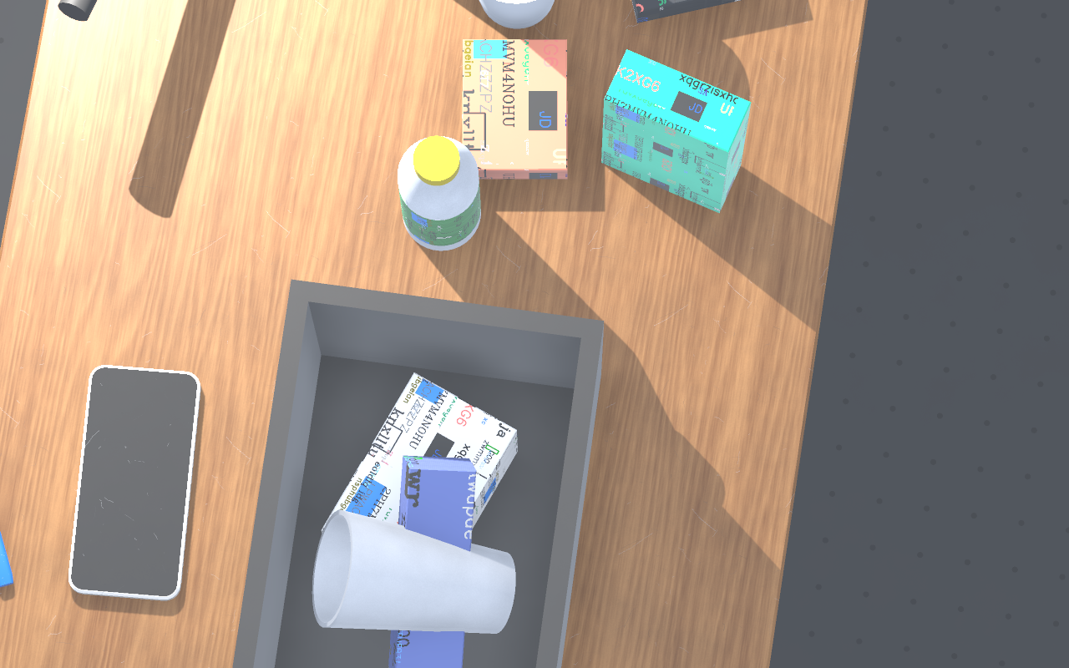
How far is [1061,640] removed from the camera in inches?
146.88

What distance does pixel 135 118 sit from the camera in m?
3.130

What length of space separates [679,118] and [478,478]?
0.877 feet

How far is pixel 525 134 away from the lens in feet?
10.169

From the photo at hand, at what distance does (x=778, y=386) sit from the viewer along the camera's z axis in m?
3.090

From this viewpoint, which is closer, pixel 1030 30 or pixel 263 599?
pixel 263 599

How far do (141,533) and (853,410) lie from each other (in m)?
0.881

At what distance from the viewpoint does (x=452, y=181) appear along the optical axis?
2986 millimetres

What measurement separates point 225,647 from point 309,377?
192 mm

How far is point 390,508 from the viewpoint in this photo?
2.993 m

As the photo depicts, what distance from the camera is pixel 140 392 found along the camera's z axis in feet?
10.112

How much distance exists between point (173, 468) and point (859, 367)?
870 mm

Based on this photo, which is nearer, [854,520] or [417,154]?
[417,154]

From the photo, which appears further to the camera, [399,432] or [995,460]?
[995,460]

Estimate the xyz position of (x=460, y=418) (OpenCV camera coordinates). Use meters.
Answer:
(-0.048, 0.055, 3.005)

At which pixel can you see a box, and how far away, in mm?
(516, 107), 3103 mm

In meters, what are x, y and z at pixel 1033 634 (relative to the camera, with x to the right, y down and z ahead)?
(0.402, 0.242, 3.732)

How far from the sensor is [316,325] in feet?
9.837
